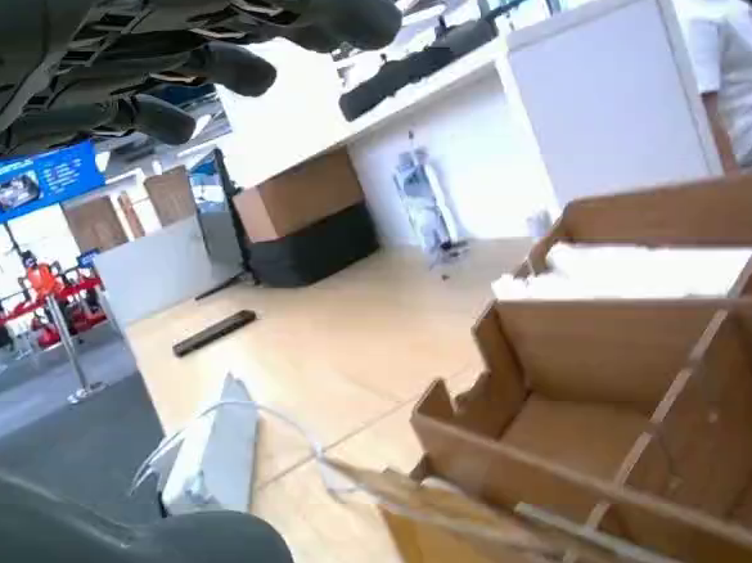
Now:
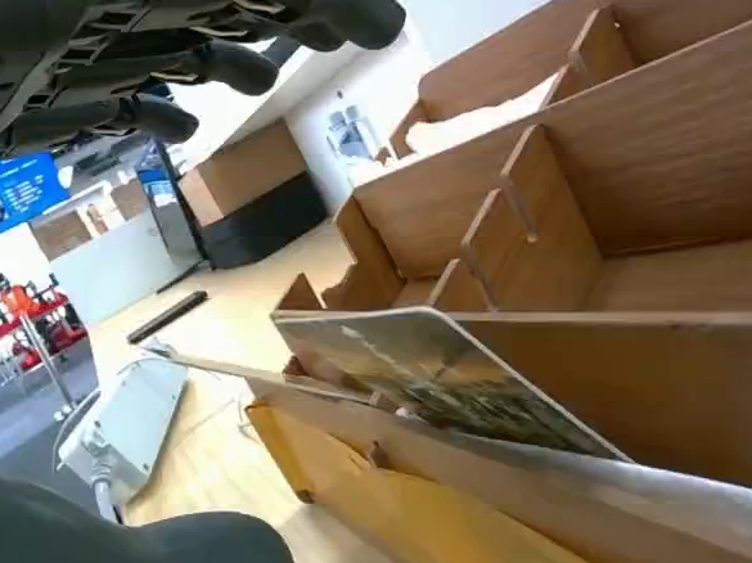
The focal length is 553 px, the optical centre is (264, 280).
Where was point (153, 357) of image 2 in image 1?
[236, 402]
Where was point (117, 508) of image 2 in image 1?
hidden
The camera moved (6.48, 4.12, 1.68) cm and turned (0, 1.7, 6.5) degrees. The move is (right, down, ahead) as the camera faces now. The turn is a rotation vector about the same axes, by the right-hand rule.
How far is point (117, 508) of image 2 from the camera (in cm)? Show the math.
Match in image 1: hidden, so can't triangulate
Estimated depth ≈ 32.6 cm
